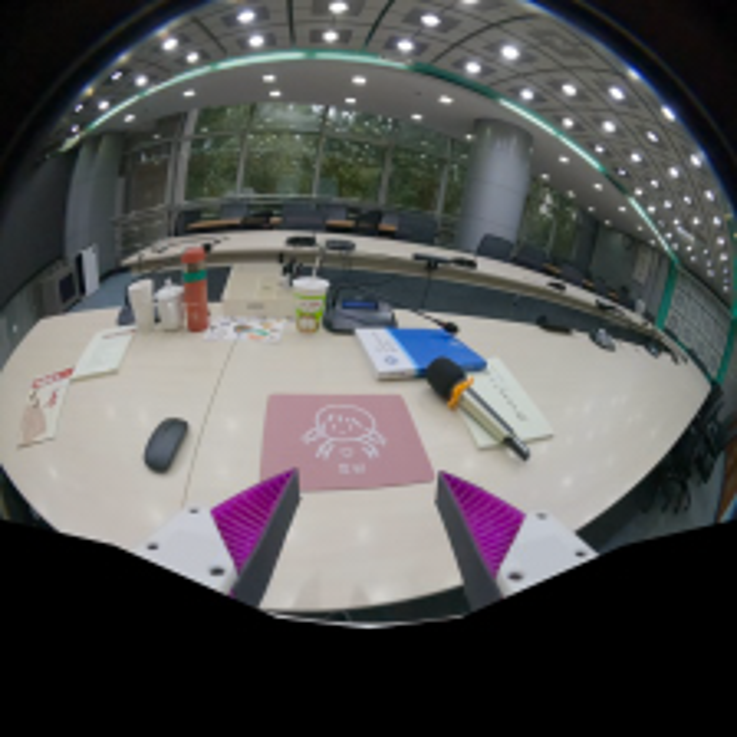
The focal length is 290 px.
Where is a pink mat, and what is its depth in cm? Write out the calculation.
Position in the image: (347, 439)
Opposite edges: (264, 444), (419, 444)
Apparent span = 419 − 264 = 155 px
Physical span ≈ 25.2 cm
Distance = focal length × physical span / apparent span = 290 × 25.2 / 155 = 47.1 cm
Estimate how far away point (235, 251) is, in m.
1.59
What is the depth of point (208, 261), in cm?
158.6
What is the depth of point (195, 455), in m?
0.37
